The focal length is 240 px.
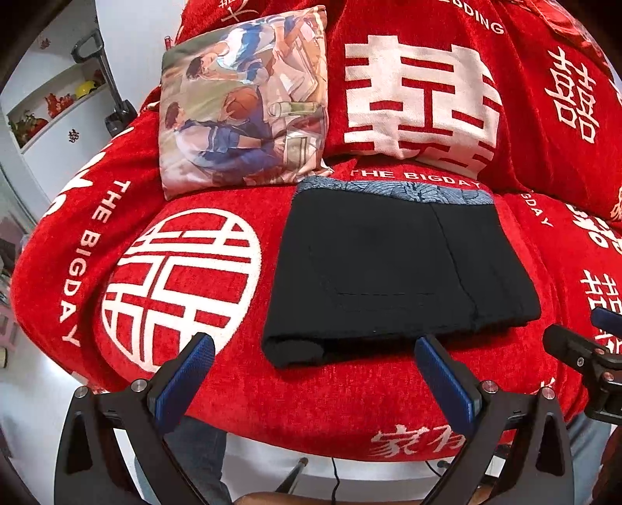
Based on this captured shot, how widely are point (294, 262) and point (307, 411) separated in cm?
15.4

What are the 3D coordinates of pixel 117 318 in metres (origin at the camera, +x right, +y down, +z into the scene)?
(-0.311, 0.085, 0.284)

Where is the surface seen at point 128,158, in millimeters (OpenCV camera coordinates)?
(-384, -223, 355)

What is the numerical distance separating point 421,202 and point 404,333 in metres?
0.164

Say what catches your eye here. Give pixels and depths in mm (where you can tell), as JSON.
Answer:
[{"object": "blue patterned lining strip", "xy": [393, 190], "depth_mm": 264}, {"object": "black pants", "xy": [393, 272], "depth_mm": 205}, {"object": "white shelf", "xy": [53, 141]}, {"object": "red back cushion", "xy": [420, 97], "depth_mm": 359}, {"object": "printed cushion", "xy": [245, 97], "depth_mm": 317}]

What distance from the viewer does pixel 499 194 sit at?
1.475 ft

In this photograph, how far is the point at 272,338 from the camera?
0.186m

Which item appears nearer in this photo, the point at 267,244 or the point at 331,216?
the point at 331,216

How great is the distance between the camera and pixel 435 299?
18.6 centimetres

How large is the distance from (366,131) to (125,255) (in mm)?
518

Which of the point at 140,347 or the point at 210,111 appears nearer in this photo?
the point at 140,347

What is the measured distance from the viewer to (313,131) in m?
0.369

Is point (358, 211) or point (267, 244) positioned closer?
point (358, 211)

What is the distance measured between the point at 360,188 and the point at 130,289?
37.2 cm

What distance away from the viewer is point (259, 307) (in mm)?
265

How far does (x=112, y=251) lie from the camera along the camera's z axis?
343 mm

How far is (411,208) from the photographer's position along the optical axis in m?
0.250

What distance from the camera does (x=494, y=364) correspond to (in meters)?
0.202
